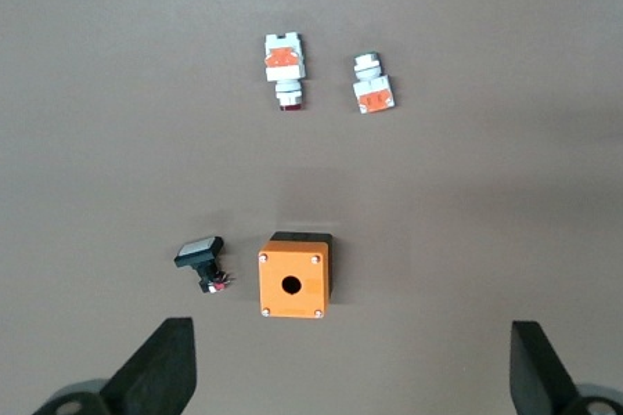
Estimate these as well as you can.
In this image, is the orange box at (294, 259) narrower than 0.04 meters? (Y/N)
N
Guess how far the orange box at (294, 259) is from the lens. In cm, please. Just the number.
58.3
